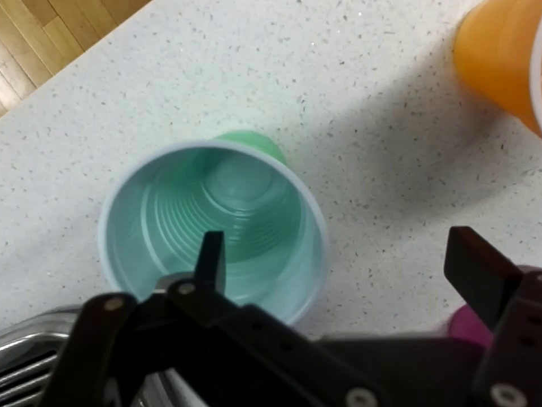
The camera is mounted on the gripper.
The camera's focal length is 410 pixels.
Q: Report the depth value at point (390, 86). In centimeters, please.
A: 25.0
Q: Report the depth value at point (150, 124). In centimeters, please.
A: 26.2
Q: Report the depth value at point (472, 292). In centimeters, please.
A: 14.3
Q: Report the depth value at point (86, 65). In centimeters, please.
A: 25.0
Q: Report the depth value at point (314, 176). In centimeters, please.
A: 27.0
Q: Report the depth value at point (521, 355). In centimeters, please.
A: 8.1
